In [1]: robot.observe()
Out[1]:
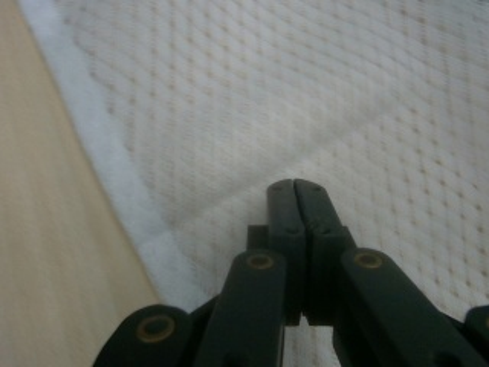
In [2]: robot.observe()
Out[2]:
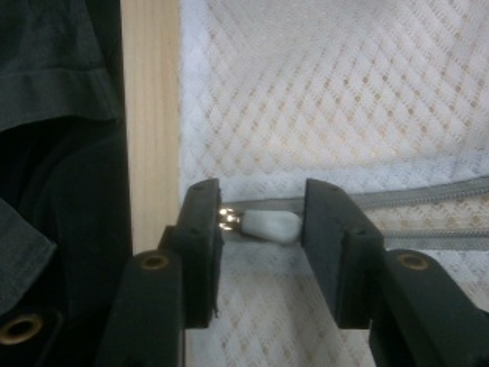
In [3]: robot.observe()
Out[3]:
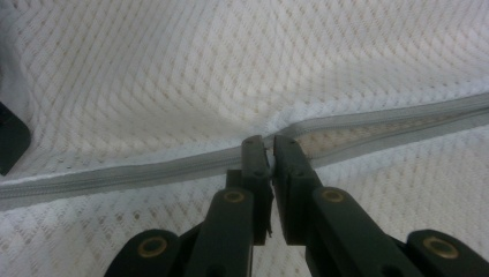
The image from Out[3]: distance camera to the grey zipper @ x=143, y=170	12 cm
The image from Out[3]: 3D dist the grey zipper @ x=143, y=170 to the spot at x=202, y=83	6 cm
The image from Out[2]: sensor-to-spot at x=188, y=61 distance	15 cm
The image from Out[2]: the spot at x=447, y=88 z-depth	13 cm
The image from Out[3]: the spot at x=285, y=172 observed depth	8 cm
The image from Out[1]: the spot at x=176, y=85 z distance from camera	13 cm
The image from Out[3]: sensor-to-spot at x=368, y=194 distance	13 cm
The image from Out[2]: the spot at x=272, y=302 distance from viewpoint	10 cm
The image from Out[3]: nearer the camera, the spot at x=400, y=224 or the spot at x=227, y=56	the spot at x=400, y=224
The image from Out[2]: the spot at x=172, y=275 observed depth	6 cm
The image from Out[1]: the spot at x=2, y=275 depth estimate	11 cm
